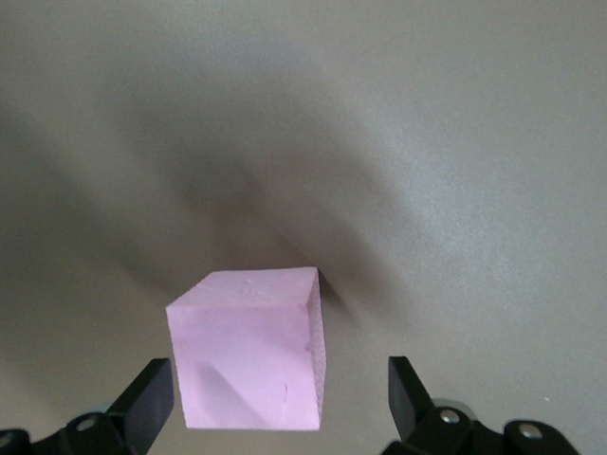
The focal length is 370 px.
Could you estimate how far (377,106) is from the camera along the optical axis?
0.191 m

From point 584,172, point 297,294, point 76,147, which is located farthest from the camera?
point 76,147

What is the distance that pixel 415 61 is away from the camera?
185 millimetres

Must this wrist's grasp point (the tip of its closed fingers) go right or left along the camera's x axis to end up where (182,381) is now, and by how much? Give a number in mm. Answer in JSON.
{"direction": "left", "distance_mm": 45}

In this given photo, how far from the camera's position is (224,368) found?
0.161m

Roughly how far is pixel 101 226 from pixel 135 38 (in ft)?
0.356

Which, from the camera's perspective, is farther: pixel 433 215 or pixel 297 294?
pixel 433 215

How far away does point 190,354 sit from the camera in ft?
0.531

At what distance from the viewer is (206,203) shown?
0.209 m

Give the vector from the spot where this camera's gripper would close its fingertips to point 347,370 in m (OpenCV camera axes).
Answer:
(0.035, 0.023, 0.051)

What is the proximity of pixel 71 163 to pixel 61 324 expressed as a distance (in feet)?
0.339

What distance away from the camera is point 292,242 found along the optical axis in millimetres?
207

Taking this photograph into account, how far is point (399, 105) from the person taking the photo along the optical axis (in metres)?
0.189

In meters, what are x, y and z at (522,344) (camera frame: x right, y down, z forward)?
(0.119, 0.064, 0.201)

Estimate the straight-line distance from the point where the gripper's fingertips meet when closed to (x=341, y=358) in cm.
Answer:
6.2

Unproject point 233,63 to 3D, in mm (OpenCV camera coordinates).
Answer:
(-39, -88, 195)

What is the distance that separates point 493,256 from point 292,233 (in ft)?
0.358

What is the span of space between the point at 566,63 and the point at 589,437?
201 mm

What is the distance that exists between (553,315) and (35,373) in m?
0.320

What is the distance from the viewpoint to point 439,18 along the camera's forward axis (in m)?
0.180

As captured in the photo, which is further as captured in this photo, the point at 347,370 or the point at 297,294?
the point at 347,370

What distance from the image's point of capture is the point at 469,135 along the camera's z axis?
187 millimetres

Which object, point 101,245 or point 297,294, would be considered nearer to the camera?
point 297,294

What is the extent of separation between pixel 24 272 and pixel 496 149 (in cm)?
28.8

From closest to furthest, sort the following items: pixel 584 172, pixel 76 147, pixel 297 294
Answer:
pixel 297 294 → pixel 584 172 → pixel 76 147

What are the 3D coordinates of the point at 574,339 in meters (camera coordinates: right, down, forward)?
(0.145, 0.060, 0.197)

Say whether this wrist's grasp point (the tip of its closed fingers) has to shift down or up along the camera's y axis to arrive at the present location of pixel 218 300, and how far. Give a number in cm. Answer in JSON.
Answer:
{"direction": "up", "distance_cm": 2.8}
